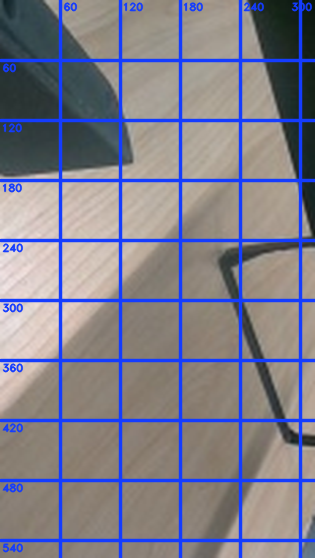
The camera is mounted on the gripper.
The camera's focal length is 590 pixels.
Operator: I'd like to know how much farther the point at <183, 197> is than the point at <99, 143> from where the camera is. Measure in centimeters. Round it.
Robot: approximately 44 centimeters
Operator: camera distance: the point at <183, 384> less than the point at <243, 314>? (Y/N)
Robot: Y
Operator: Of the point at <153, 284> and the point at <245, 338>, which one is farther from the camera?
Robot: the point at <245, 338>
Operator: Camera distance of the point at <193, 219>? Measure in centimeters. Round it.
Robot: approximately 54 centimeters
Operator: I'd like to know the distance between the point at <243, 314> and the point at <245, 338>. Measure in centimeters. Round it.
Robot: approximately 3 centimeters
